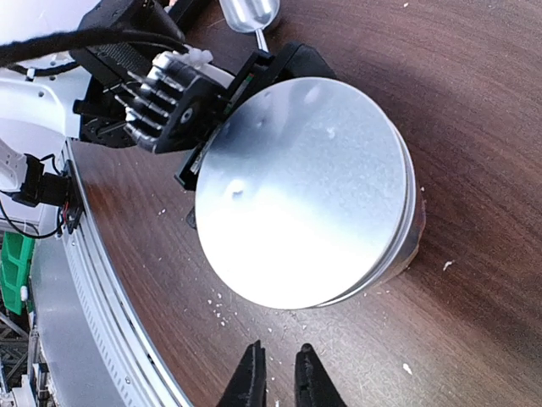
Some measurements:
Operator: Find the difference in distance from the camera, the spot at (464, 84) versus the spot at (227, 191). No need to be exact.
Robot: 2 inches
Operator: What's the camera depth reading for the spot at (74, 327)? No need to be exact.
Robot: 16 inches
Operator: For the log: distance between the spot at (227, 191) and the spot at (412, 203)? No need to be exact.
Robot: 3 inches
